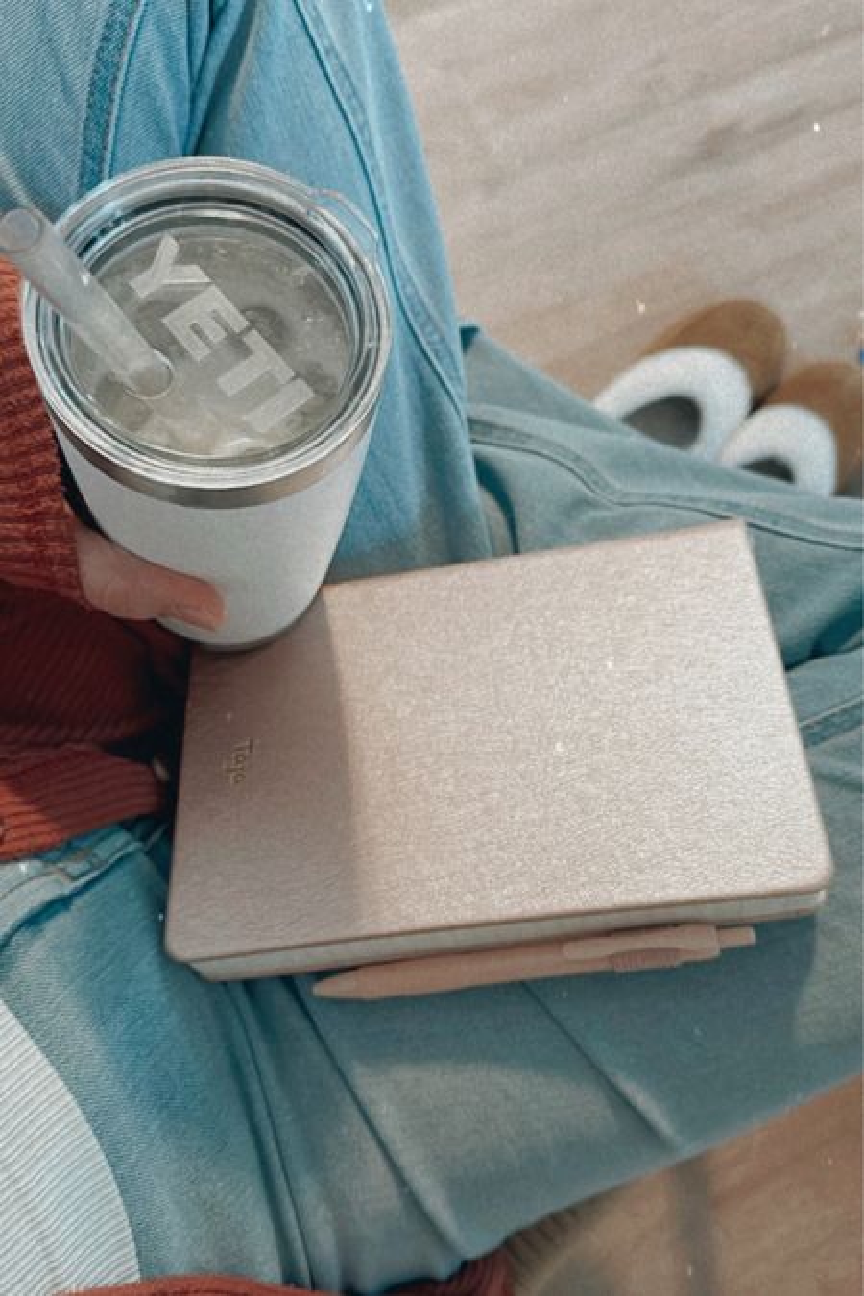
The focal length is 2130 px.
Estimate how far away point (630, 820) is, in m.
0.70
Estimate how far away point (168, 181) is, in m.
0.60
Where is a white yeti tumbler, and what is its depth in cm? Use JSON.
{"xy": [235, 381], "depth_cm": 59.1}
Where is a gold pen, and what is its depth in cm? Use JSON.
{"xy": [536, 962], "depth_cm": 71.8}
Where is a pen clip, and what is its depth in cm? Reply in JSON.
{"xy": [648, 943], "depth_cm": 70.8}
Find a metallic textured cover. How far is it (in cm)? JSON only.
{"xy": [496, 765], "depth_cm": 71.2}
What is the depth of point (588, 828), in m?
0.70
